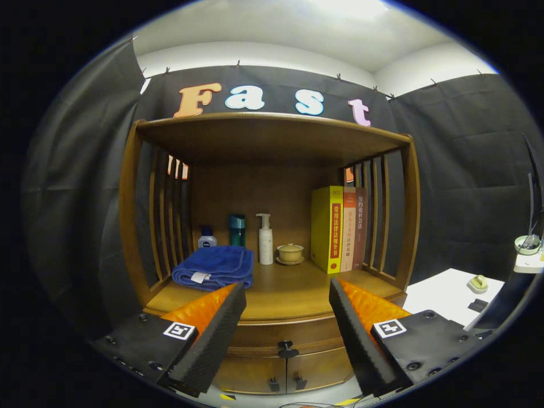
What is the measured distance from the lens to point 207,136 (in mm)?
358

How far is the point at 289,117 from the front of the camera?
29.2cm

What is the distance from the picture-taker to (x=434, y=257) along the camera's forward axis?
0.839 meters

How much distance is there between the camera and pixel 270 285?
1.337 ft

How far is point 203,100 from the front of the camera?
80.6 cm

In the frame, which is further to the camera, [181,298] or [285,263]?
[285,263]

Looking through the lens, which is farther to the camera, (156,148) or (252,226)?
(252,226)

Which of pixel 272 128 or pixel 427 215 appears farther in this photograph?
pixel 427 215

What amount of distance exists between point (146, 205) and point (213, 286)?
78.5cm

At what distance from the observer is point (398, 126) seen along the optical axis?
1048 mm

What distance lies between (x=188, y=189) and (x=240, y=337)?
522 millimetres

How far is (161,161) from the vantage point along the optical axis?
399 millimetres

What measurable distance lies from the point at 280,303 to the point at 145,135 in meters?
0.481

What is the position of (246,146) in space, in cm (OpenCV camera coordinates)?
(-6.4, -16.4, 43.8)

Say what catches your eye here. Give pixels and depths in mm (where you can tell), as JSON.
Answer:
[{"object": "folded blue towel", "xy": [215, 267], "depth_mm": 391}, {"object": "wooden counter", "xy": [288, 292], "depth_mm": 373}, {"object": "teal cup", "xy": [237, 229], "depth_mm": 574}, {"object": "pump bottle", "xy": [265, 241], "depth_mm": 581}, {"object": "white table", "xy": [447, 300]}, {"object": "small bottle", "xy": [207, 237], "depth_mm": 563}]

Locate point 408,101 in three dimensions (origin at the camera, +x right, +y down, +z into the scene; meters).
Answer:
(1.080, -0.995, 0.967)

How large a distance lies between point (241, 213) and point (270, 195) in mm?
120

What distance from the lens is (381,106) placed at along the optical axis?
3.326ft
